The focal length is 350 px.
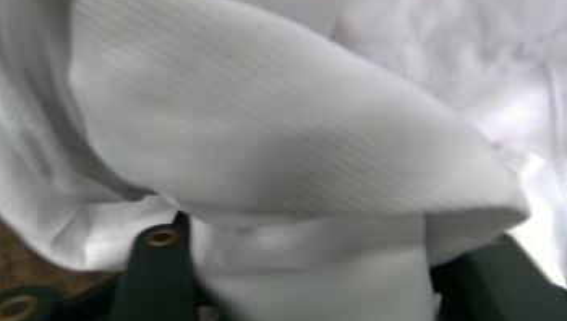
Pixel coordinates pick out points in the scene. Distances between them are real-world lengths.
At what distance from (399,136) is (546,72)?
11.4cm

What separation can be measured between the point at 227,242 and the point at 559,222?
12.9cm

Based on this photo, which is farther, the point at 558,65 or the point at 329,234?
the point at 558,65

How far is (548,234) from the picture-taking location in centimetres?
13.1

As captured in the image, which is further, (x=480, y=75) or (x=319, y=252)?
(x=480, y=75)

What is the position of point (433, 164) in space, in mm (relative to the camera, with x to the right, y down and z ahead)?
(27, 1, 64)

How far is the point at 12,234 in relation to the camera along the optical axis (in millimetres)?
117

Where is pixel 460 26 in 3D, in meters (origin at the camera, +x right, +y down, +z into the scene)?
(0.068, -0.051, 0.138)

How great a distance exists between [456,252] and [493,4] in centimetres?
11.1

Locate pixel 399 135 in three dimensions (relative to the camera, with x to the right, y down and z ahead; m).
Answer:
(0.020, -0.004, 0.063)

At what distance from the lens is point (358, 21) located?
0.455 ft

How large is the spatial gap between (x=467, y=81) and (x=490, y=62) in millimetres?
11

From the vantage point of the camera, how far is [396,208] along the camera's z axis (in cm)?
6.4

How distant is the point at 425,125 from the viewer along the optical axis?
0.06m

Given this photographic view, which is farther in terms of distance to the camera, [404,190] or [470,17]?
[470,17]

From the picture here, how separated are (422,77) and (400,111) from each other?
8.7 centimetres

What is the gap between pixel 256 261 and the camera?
6.8 centimetres

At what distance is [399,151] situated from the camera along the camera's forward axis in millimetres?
63

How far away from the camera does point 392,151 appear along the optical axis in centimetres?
6.3

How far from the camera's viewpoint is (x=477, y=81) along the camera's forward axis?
139 mm

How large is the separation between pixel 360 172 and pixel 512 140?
0.357ft
